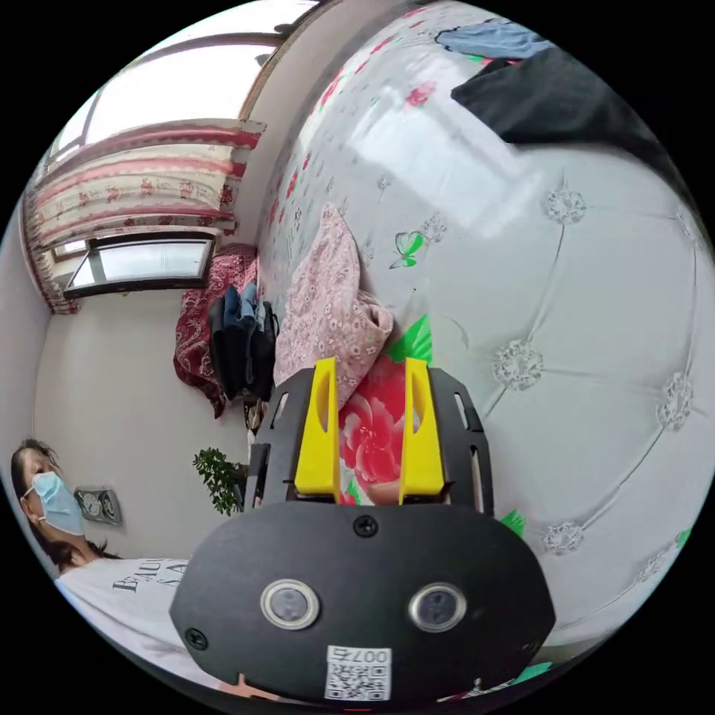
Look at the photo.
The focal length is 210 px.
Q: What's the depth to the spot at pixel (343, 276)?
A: 287 millimeters
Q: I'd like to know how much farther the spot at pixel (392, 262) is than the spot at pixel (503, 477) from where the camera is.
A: 103 millimeters
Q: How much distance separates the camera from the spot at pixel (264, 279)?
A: 1029 millimeters
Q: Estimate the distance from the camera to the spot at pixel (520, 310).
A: 113 millimeters
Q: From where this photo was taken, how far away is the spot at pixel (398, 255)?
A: 210 millimeters
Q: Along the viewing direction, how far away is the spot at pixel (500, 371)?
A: 127 millimeters
